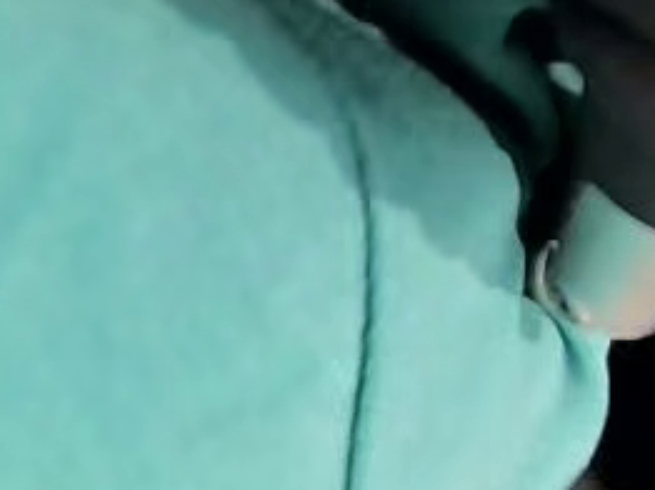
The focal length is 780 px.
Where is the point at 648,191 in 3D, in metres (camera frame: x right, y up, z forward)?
(0.033, 0.006, 0.080)

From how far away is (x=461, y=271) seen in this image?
85 mm

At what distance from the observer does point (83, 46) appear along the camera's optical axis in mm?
77

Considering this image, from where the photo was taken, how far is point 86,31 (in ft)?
0.249

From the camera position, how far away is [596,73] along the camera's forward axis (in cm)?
7.4

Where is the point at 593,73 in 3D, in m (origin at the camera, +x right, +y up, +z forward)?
(0.026, 0.017, 0.075)

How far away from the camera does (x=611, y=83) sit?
0.074 m

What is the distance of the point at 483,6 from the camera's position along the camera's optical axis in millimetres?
87

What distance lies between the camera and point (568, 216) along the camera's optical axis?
0.088 meters

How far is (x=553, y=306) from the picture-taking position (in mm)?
95

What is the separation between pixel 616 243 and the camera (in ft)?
0.278

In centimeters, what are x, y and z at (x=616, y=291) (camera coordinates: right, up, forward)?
(3.3, -0.5, 8.9)
